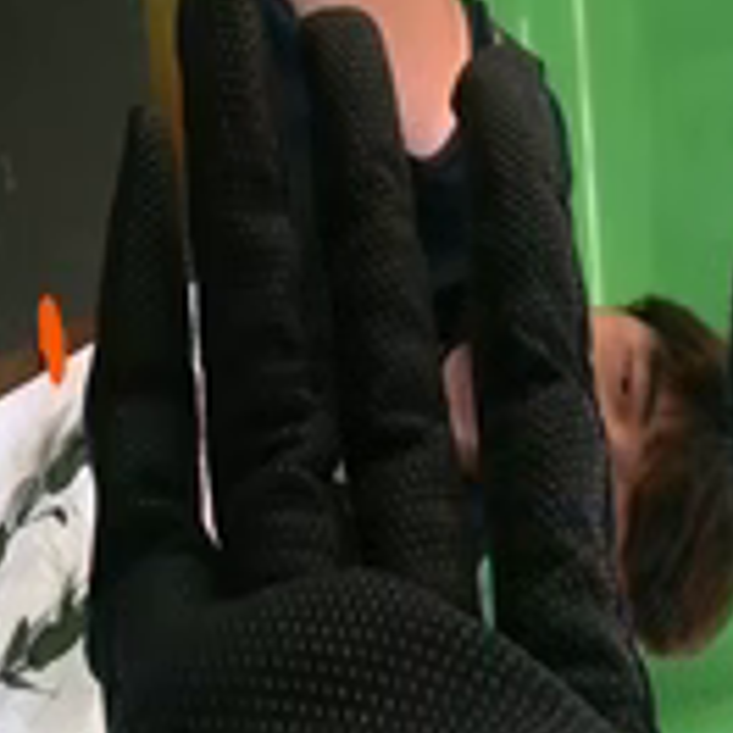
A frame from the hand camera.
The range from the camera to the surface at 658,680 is 1.47 m.
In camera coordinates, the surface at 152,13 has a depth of 0.36 m.
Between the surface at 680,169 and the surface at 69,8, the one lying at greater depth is the surface at 680,169.
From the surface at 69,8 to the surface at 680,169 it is 1.40 m.
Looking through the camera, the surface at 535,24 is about 1.39 m away.
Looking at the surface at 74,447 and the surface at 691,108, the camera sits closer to the surface at 74,447.
